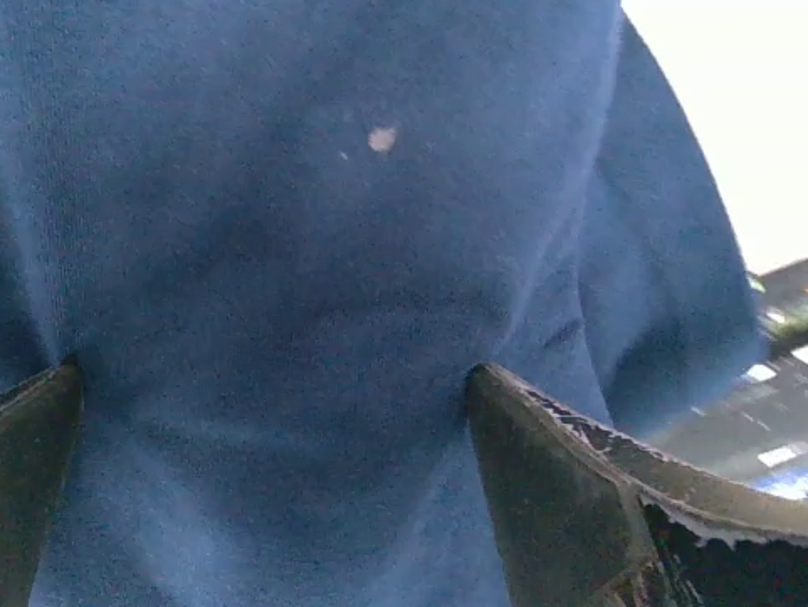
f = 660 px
Input: In this image, how far are the gripper's fingertips from the t-shirt @ (284,140)?
Output: 54 mm.
